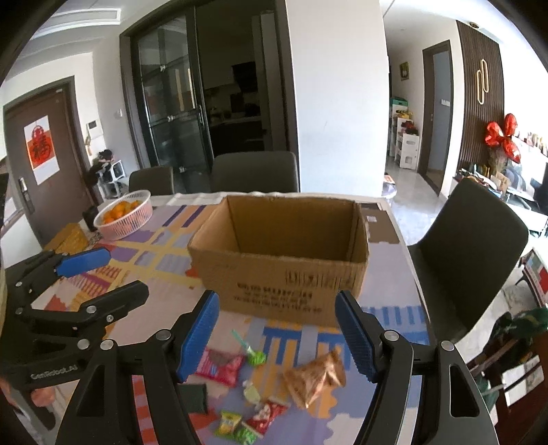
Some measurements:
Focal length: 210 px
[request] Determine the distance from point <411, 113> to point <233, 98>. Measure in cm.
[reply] about 310.1 cm
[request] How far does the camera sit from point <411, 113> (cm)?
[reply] about 262.5 cm
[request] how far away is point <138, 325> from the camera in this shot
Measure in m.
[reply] about 0.323 m
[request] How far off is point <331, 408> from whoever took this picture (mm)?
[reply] about 203 mm
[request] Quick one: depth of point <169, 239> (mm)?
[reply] about 549 mm
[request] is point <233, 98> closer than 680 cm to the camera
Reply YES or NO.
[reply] YES
